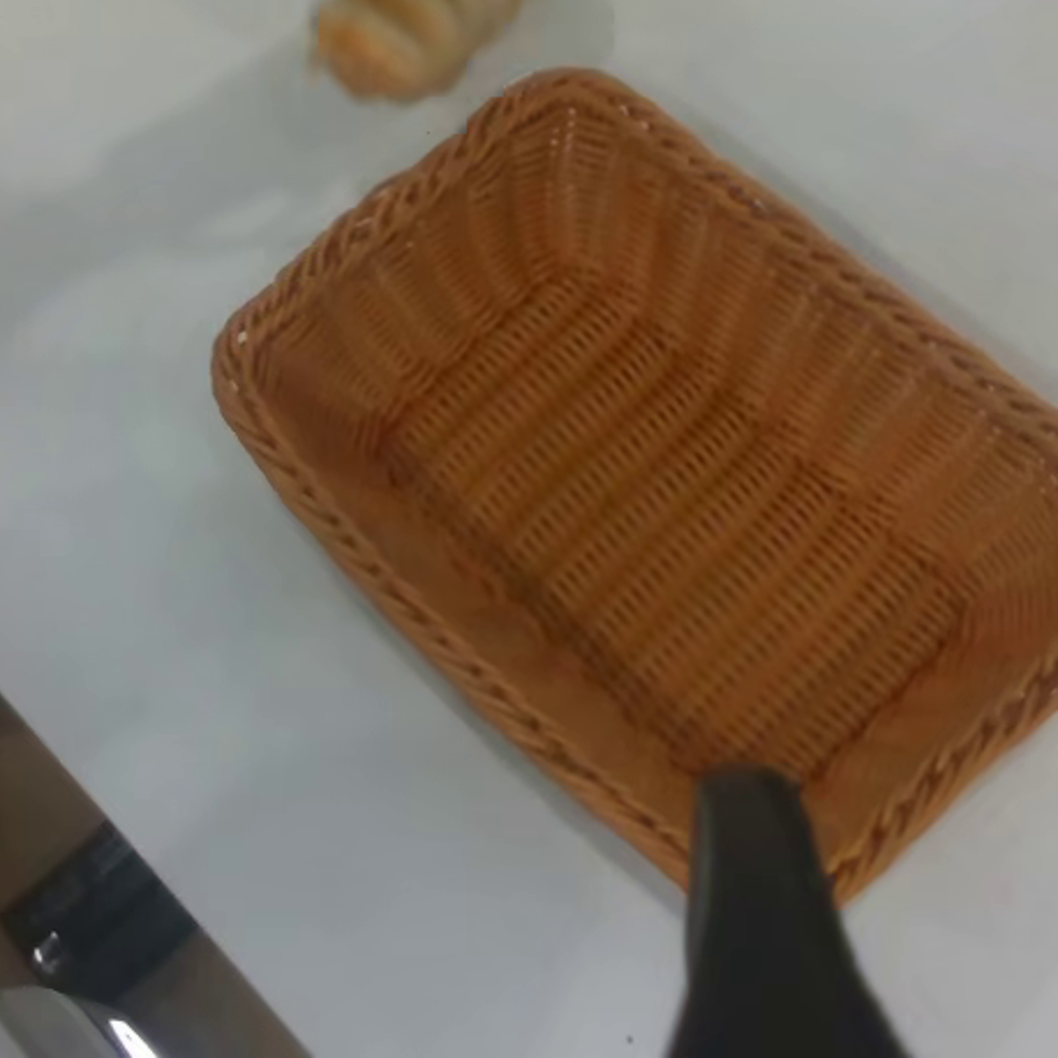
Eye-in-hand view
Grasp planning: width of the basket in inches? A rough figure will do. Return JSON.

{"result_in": 11}

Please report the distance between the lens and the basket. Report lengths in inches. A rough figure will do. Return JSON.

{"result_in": 22}

